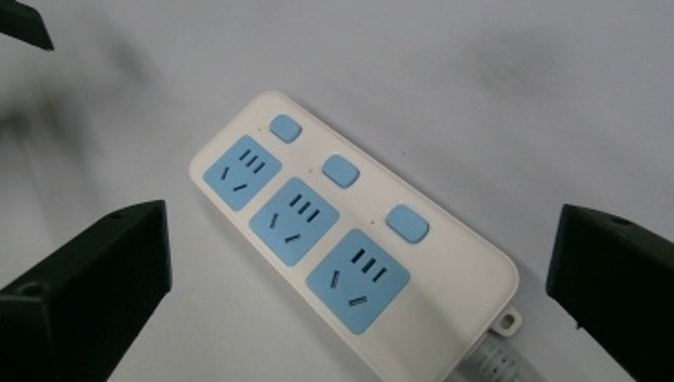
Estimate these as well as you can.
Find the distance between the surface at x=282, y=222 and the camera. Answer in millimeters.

189mm

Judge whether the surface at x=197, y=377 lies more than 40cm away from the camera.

nope

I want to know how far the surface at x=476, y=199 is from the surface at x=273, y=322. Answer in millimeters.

121mm

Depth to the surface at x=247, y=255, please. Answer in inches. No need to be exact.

9in

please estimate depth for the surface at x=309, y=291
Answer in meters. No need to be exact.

0.17m

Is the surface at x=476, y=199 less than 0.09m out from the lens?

nope

